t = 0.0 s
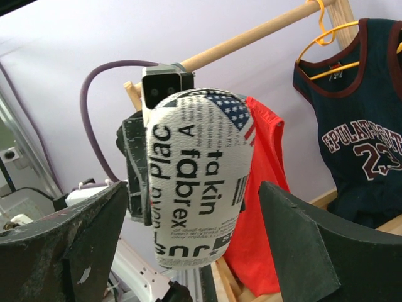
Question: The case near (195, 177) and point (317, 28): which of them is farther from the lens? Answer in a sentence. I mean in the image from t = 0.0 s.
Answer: Point (317, 28) lies farther out.

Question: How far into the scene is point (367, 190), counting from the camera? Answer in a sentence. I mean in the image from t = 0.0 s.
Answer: It's roughly 65.4 centimeters from the lens.

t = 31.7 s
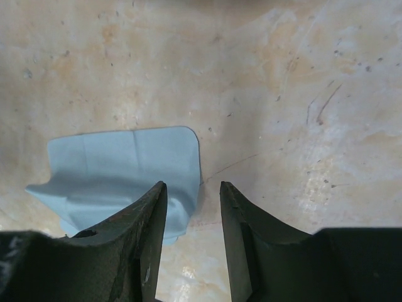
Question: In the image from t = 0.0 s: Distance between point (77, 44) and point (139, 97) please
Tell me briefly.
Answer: Straight line: 37.0 centimeters.

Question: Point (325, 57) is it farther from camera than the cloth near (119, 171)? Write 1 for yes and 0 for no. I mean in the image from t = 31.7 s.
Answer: 0

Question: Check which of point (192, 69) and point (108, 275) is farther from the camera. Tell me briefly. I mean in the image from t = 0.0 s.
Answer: point (192, 69)

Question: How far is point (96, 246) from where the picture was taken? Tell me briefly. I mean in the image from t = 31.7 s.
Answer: Looks like 4.3 centimeters.

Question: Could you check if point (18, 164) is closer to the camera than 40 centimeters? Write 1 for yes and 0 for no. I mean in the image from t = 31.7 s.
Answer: 1

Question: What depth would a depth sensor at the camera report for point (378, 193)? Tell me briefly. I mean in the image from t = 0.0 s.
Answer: Roughly 59.9 centimeters.

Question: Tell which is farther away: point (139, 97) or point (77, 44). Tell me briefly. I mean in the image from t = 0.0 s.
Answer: Point (77, 44), by depth.

